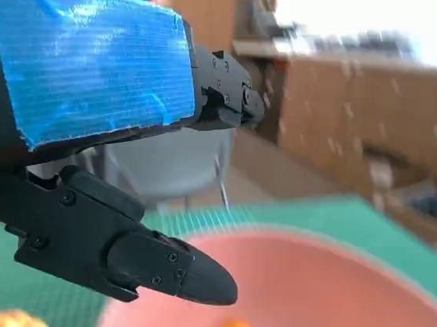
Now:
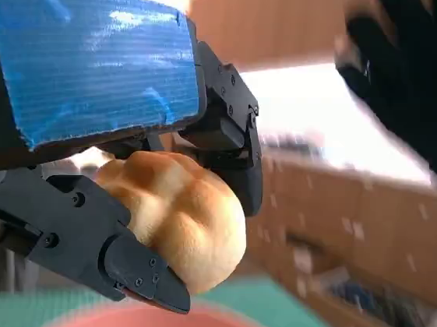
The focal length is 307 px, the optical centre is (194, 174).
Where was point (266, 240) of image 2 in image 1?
[338, 154]
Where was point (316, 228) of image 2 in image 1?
[399, 139]
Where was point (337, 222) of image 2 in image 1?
[427, 131]
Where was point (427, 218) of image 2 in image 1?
out of view
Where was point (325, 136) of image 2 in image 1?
[422, 26]
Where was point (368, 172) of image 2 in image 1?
out of view
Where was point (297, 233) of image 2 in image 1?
[376, 145]
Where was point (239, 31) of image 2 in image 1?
out of view
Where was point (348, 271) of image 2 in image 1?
[435, 184]
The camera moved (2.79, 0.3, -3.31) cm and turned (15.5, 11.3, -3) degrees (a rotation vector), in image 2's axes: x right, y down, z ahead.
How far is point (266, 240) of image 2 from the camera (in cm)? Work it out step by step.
In image 1: (338, 154)
Lens distortion: small
Without the rotation = (338, 154) rotated by (-15.5, -11.3, 3) degrees = (270, 242)
Disparity in x = 270 - 266 = 4 px, too small to triangulate
Depth ≈ 227.8 cm
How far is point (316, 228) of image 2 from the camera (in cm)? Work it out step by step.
In image 1: (399, 139)
Lens distortion: small
Without the rotation = (399, 139) rotated by (-15.5, -11.3, 3) degrees = (321, 231)
Disparity in x = 321 - 316 = 5 px, too small to triangulate
Depth ≈ 195.2 cm
